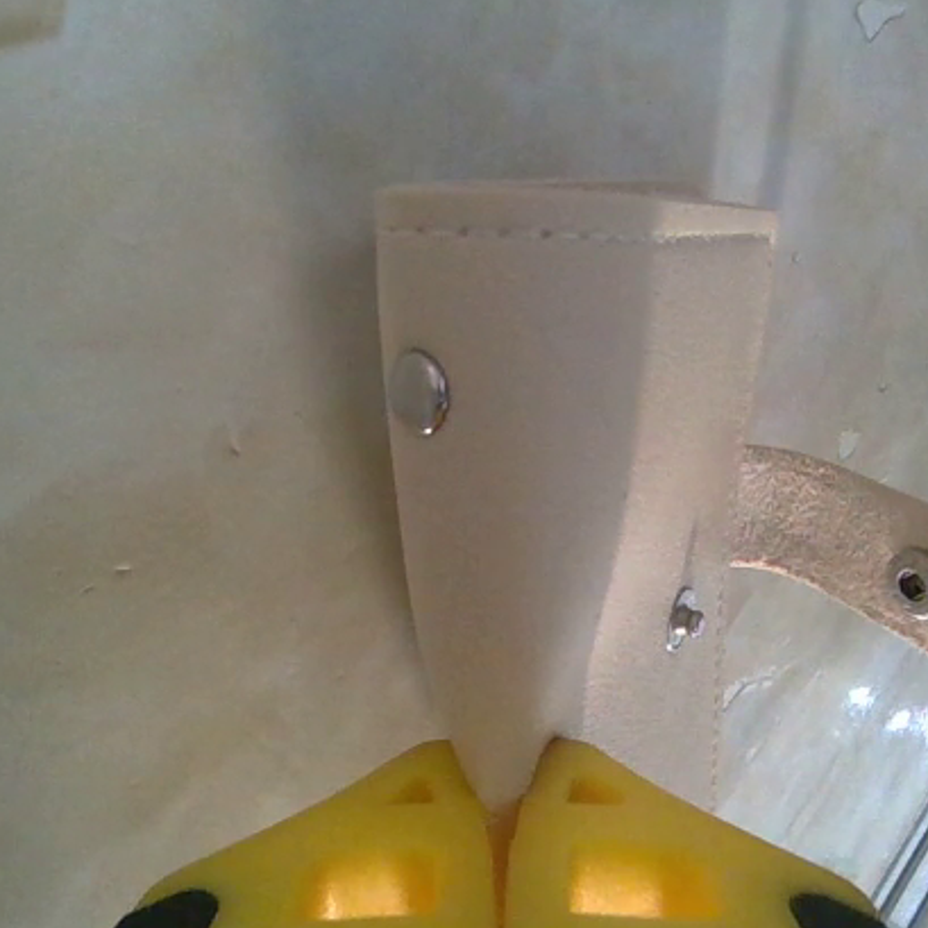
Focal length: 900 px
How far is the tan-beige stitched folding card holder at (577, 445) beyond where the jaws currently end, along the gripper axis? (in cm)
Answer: 1.1 centimetres.
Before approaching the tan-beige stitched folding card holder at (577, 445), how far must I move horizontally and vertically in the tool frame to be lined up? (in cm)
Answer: 0.7 centimetres right, 3.6 centimetres up.
